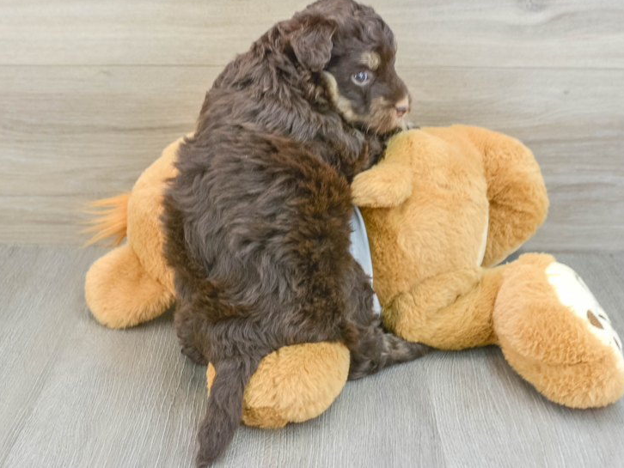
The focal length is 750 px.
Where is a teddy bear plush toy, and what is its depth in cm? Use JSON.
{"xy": [416, 276], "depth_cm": 56.9}
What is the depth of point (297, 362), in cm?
51.2
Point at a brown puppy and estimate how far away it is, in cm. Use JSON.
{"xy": [283, 203], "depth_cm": 51.1}
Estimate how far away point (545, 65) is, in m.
0.671
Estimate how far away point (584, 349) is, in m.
0.523
